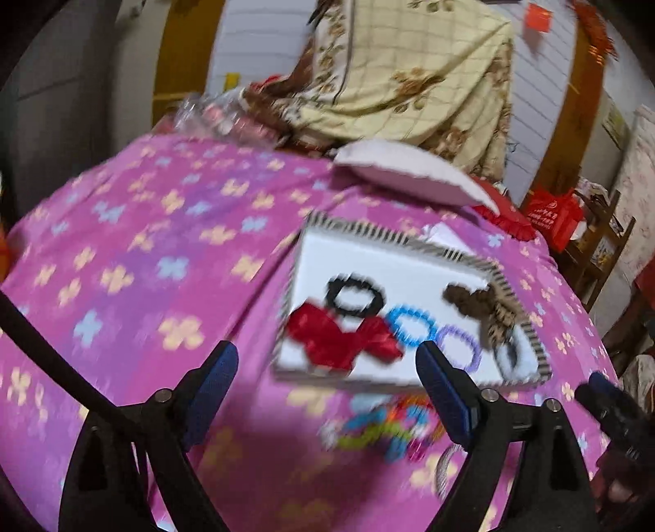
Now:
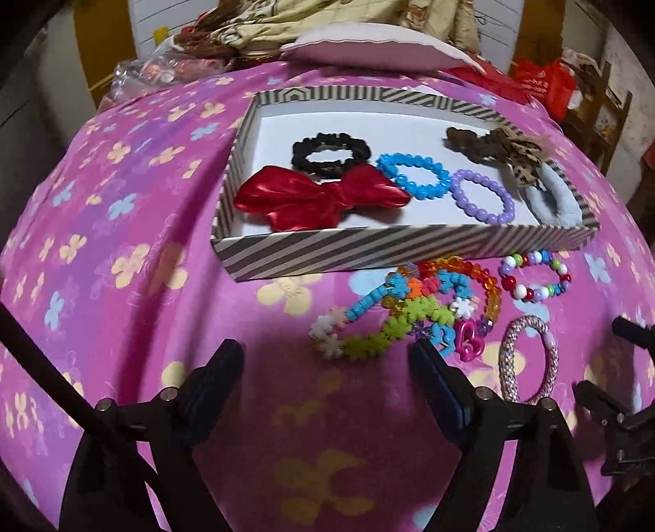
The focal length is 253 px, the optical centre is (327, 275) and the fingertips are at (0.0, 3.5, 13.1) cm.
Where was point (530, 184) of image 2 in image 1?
[499, 342]
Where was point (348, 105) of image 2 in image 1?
[377, 244]
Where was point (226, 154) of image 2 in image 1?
[274, 269]
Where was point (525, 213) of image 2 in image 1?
[488, 365]
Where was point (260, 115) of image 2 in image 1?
[305, 236]
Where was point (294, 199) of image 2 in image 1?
[324, 337]
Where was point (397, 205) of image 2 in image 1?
[393, 358]
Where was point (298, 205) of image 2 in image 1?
[326, 342]
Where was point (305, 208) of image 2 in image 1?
[331, 346]
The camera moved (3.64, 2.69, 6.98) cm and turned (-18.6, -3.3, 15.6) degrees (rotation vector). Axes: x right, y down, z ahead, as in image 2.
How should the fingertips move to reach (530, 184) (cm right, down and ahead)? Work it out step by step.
Match in image 1: (499, 342)
Lens distortion: too large to triangulate
Depth ~ 16.3 cm
Right of the camera ~ 18.5 cm
Down from the camera ~ -8.3 cm
From the fingertips = (right, down, depth) - fingertips = (18.5, -8.3, 16.3) - (0.0, 3.5, 13.1) = (18.5, -11.8, 3.2) cm
Between the fingers? no
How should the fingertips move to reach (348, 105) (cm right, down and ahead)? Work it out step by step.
Match in image 1: (377, 244)
Lens distortion: too large to triangulate
Depth ~ 25.2 cm
Right of the camera ~ 2.5 cm
Down from the camera ~ -20.4 cm
From the fingertips = (right, down, depth) - fingertips = (2.5, -20.4, 25.2) - (0.0, 3.5, 13.1) = (2.5, -23.9, 12.1) cm
Between the fingers? no
